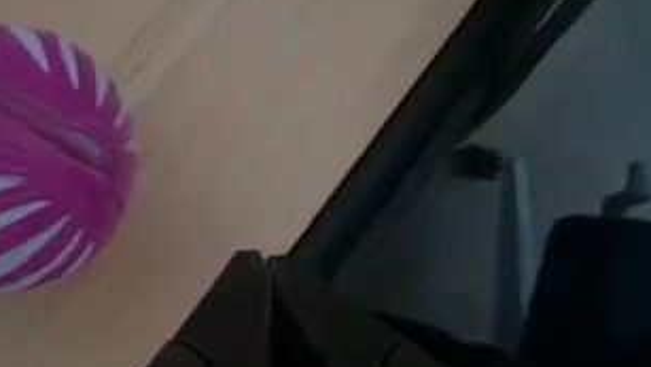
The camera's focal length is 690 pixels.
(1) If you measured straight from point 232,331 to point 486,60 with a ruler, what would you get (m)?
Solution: roughly 0.174 m
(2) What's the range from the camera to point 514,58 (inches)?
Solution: roughly 9.0 in
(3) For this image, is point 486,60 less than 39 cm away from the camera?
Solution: yes
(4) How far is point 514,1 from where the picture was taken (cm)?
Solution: roughly 23.4 cm
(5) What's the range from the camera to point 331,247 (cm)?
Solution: roughly 21.3 cm
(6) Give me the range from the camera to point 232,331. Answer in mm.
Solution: roughly 77 mm
